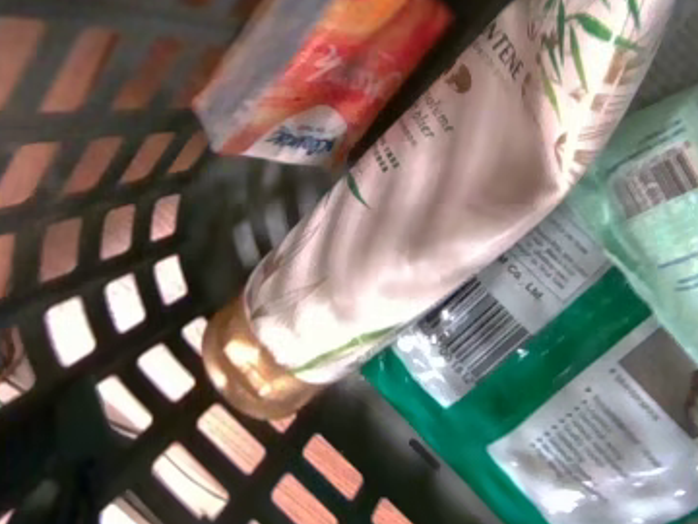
Question: Which way, right or left, is the correct direction to pan the camera to centre the barcode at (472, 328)?
Answer: Right

Question: Would the barcode be on the left or right hand side of a person facing the camera head-on?
Answer: Left

